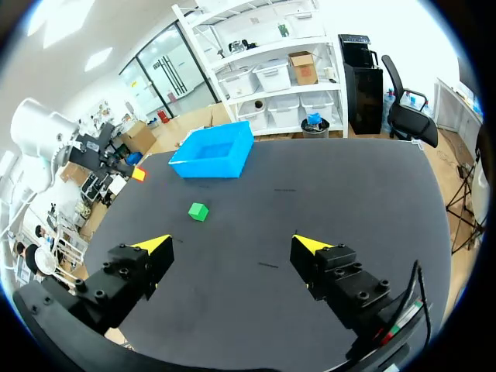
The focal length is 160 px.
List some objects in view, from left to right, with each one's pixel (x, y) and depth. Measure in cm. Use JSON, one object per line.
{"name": "cardboard box", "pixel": [139, 138], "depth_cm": 288.2}
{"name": "green cube", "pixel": [198, 211], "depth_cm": 35.2}
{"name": "blue plastic bin", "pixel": [222, 150], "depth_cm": 53.2}
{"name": "white storage bin", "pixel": [241, 82], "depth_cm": 125.1}
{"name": "white storage bin", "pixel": [258, 119], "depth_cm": 154.4}
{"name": "white storage bin", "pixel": [273, 75], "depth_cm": 109.0}
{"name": "white storage bin", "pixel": [284, 110], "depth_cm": 136.8}
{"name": "cardboard box", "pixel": [303, 63], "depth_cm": 94.8}
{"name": "black trash can", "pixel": [308, 132], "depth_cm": 121.1}
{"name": "white storage bin", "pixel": [321, 102], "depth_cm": 126.1}
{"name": "white metal shelf", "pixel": [322, 86], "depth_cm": 103.1}

